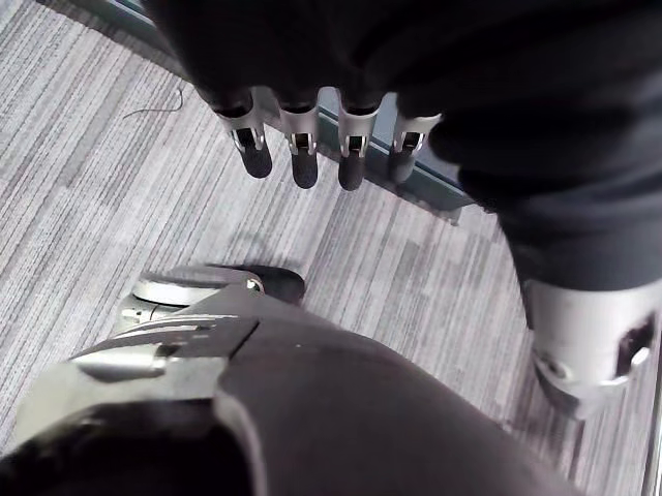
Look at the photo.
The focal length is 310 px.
What's nearer the camera in this picture, pixel (404, 265) or pixel (193, 61)?
pixel (193, 61)
What's nearer the camera in this picture, pixel (30, 60) or pixel (344, 364)?
pixel (344, 364)
What's nearer the camera in this picture, pixel (439, 255) or pixel (182, 224)?
pixel (182, 224)
